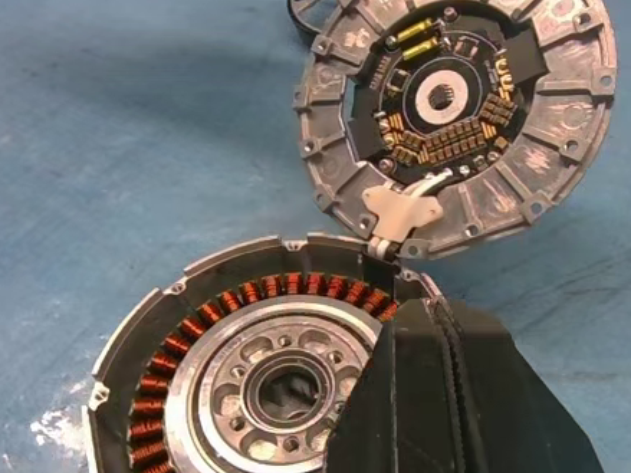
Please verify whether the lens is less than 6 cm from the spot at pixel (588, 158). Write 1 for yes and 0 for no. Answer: 0
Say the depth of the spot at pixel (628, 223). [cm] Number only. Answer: 20.2
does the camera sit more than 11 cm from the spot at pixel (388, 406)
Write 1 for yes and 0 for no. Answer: 0
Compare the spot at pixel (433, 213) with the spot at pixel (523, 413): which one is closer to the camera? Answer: spot at pixel (523, 413)
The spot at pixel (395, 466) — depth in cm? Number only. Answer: 6.1
